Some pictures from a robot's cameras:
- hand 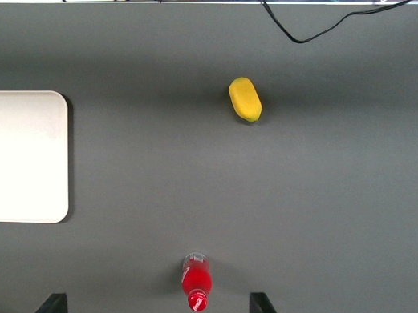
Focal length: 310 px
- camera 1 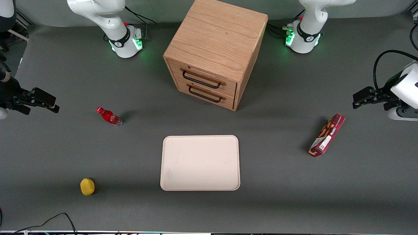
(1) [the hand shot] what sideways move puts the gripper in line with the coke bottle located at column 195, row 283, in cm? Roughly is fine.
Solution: 4 cm to the right
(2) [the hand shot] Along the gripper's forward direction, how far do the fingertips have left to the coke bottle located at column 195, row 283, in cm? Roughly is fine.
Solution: ~33 cm
